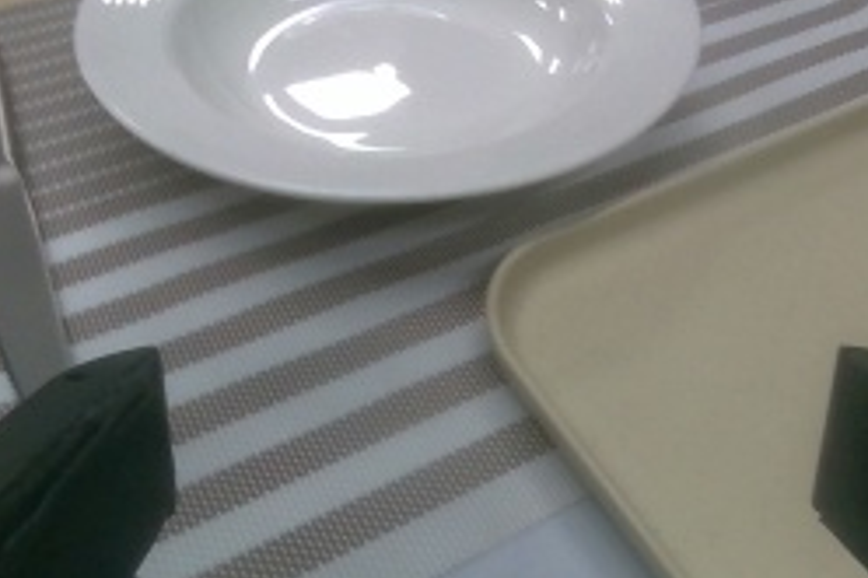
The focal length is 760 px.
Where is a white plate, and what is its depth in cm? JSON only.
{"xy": [411, 57], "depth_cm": 28.9}
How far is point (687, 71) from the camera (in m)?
0.238
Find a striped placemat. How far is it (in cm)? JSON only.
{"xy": [372, 464], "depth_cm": 19.0}
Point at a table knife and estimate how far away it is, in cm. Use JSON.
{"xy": [8, 271], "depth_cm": 22.5}
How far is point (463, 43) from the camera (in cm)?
29.3
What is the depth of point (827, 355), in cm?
21.1
